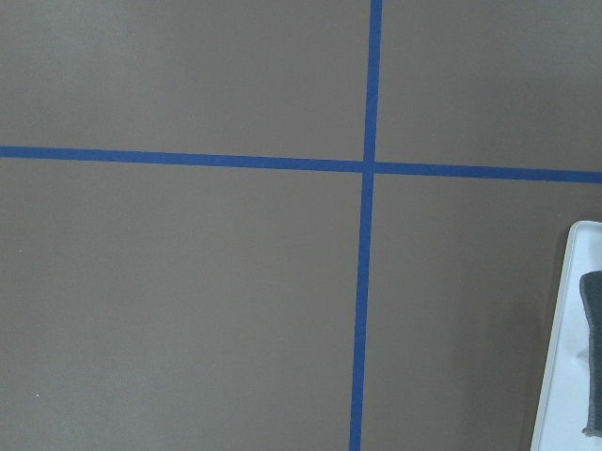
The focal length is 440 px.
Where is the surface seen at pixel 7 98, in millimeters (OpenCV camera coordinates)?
(-263, -117, 390)

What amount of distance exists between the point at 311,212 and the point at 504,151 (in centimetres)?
17.6

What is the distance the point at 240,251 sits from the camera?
388mm

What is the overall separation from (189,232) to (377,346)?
19.5cm

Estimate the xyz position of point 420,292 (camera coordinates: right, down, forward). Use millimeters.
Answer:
(105, 57, 385)

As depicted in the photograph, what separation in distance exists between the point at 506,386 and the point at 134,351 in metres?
0.331

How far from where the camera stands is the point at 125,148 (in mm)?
389

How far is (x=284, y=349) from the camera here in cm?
38.9

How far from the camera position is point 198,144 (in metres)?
0.387

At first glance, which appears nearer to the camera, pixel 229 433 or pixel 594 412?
pixel 594 412

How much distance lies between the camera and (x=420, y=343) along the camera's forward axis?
38.6 cm

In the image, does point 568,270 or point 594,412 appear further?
point 568,270

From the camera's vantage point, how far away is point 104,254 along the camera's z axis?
0.391m

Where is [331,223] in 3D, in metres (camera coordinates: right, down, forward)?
(0.027, -0.004, 0.386)

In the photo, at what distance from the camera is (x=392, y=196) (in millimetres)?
384

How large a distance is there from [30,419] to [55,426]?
2.3 cm

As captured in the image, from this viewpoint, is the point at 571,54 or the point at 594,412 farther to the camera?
the point at 571,54

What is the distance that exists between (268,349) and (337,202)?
0.145 m

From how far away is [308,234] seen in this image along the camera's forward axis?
1.267 feet

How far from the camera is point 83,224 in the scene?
1.284 ft

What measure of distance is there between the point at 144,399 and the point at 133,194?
0.184 m
